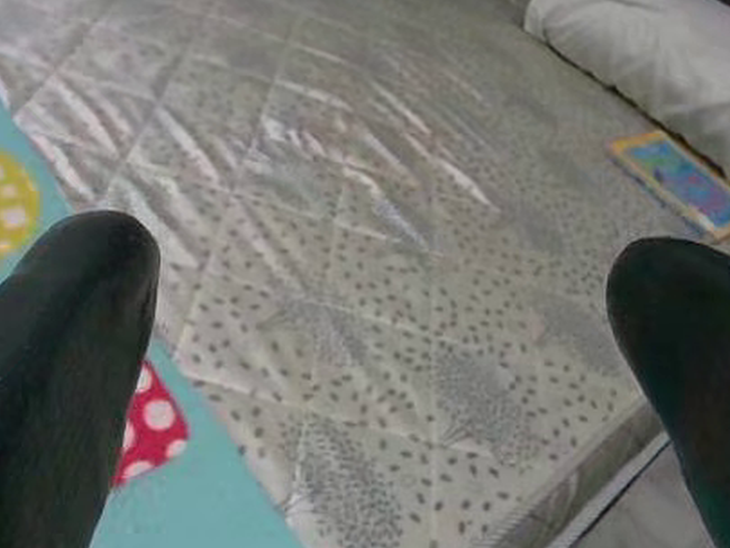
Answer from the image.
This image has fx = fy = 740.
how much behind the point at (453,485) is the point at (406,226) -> 17.9 centimeters
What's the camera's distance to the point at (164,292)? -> 55.2 centimeters
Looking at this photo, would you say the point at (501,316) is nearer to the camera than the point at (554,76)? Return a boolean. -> True
